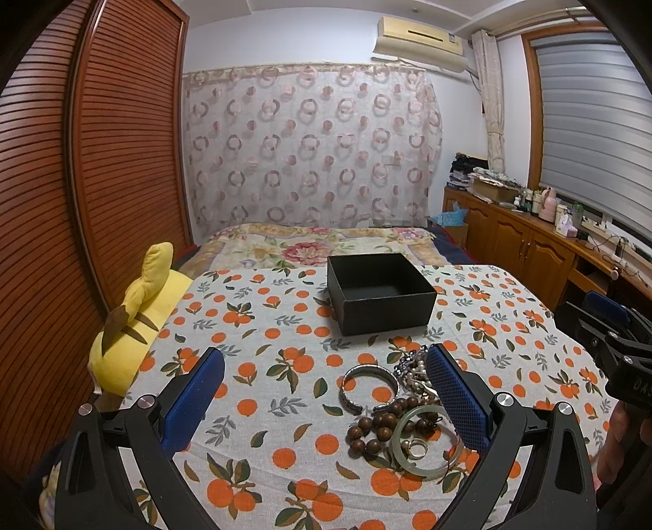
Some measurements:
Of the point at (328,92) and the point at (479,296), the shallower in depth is the point at (479,296).
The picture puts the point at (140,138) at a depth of 675 mm.
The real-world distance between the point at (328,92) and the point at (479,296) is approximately 2073 mm.
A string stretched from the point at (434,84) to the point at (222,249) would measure 2299 mm.
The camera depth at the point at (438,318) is 347 mm.
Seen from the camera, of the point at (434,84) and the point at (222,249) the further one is the point at (434,84).
